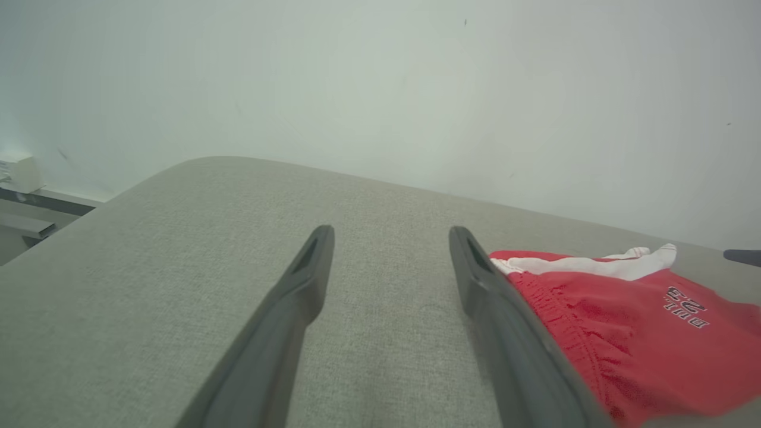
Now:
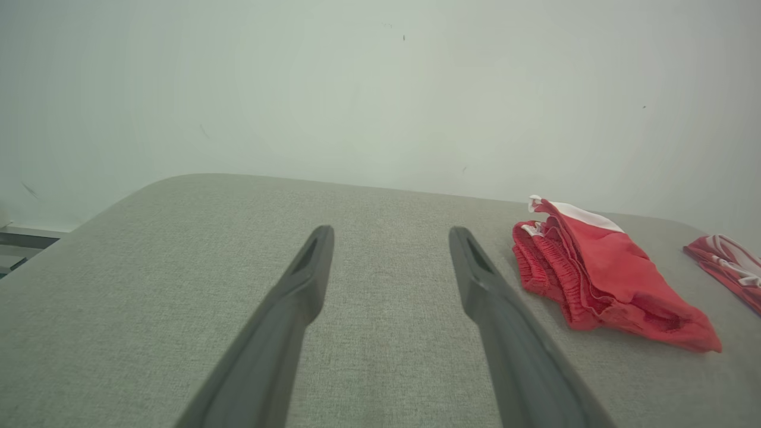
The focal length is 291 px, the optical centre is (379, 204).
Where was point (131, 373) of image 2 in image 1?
[131, 411]
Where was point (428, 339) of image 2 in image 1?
[492, 405]
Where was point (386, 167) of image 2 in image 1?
[428, 165]
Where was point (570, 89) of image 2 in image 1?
[651, 94]
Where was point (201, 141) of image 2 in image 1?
[235, 120]
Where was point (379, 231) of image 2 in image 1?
[427, 247]
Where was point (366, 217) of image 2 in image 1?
[411, 228]
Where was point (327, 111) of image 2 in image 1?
[371, 98]
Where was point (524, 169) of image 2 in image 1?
[583, 180]
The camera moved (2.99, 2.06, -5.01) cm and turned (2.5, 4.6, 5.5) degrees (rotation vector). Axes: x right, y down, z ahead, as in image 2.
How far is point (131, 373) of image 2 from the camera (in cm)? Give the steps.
Match in image 1: (131, 411)
Lens distortion: too large to triangulate
Depth ≈ 18.2 cm
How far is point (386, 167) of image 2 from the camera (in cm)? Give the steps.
Match in image 1: (428, 165)
Lens distortion: small
Corrected for the turn = (428, 165) rotated by (-2.5, -4.6, -5.5) degrees = (401, 175)
Shift in x = 401 - 386 = 15 px
Pixels from centre = 401 - 379 = 22 px
Depth = (focal length · move right - pixels from centre · move ahead) / shift = (291 · 2.99 - 22 · (-5.01)) / 15 = (870.09 - (-110.22)) / 15 = 980.31 / 15 = 65.4 cm
